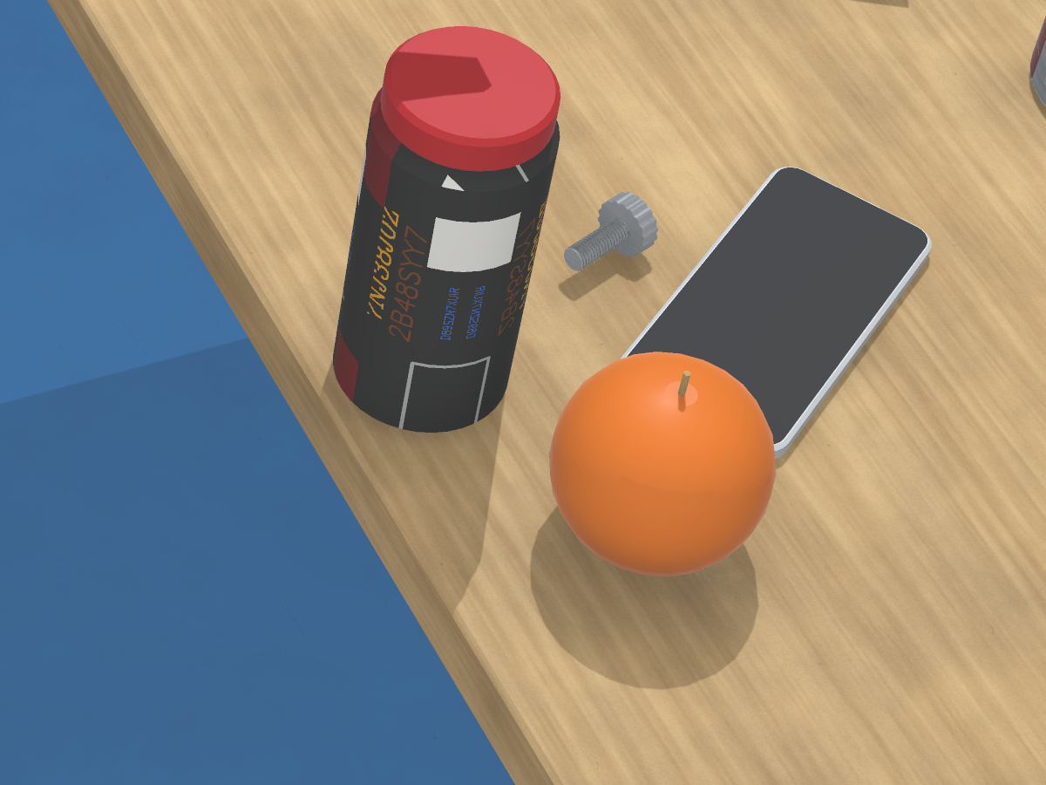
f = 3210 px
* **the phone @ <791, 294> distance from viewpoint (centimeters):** 123.4
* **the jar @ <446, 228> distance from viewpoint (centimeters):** 108.5
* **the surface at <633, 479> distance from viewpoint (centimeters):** 108.8
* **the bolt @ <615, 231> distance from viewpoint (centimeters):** 123.1
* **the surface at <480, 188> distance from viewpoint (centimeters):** 107.3
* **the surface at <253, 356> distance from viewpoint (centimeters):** 235.2
